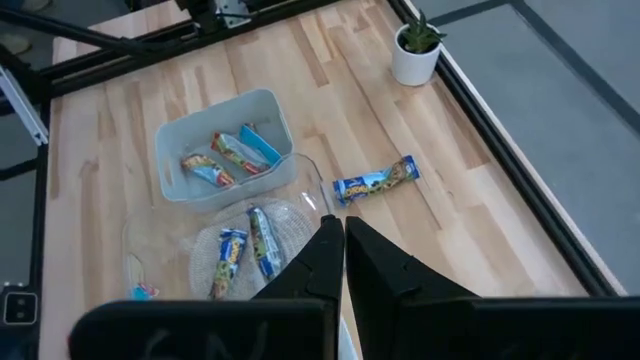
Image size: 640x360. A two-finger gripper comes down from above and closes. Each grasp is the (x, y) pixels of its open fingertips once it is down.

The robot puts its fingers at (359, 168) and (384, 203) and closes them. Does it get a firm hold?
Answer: Yes

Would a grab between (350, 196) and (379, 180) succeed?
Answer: No

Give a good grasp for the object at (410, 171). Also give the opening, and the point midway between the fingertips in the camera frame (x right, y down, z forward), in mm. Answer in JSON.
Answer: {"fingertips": [[371, 169], [384, 198]], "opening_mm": 52, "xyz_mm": [91, 9, 498]}

